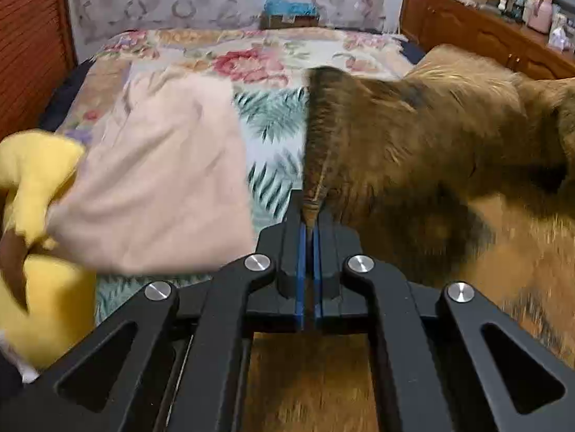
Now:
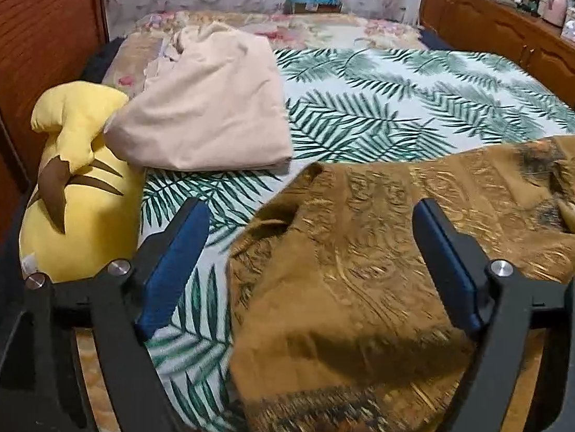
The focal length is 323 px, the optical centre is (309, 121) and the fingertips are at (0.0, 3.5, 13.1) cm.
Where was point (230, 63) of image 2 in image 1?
[181, 130]
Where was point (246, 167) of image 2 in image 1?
[203, 269]
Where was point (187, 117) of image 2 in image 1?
[132, 209]
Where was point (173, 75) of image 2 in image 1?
[114, 154]
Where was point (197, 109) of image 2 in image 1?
[144, 197]
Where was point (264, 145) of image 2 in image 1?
[220, 243]
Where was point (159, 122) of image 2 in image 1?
[102, 216]
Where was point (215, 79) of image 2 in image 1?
[164, 154]
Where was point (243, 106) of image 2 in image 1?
[196, 190]
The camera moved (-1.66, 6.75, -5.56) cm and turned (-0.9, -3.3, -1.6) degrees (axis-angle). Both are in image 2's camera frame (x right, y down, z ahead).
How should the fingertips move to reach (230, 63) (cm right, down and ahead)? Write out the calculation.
In image 1: (181, 130)
Lens distortion: small
Corrected for the turn = (181, 130) rotated by (0.9, 3.3, 1.6) degrees = (202, 122)
Parallax in y = 122 - 63 = 59 px
Pixels from centre = 122 - 121 = 1 px
Depth = (focal length * move down - pixels from centre * move ahead) / parallax = (323 * 6.75 - 1 * (-5.56)) / 59 = (2180.25 - (-5.56)) / 59 = 2185.81 / 59 = 37.0 cm
Right of the camera ≈ -9.4 cm
Down from the camera ≈ -6.9 cm
Offset = (right, down, depth) - fingertips = (-9.4, -6.9, 37.0) - (0.0, 3.5, 13.1) = (-9.4, -10.4, 23.9) cm
Would the fingertips close on that exact spot? no
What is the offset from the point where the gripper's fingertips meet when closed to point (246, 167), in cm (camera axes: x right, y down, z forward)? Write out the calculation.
In image 1: (203, 269)
Lens distortion: too large to triangulate
Depth by eye ≈ 28.1 cm
Right of the camera = (x - centre x) * depth / focal length = (246 - 309) * 28.1 / 323 = -5.5 cm
Down from the camera = (y - centre y) * depth / focal length = (167 - 121) * 28.1 / 323 = 4.0 cm
Offset = (right, down, depth) - fingertips = (-5.5, 4.0, 28.1) - (0.0, 3.5, 13.1) = (-5.5, 0.5, 15.0) cm
Would the fingertips close on that exact spot? no
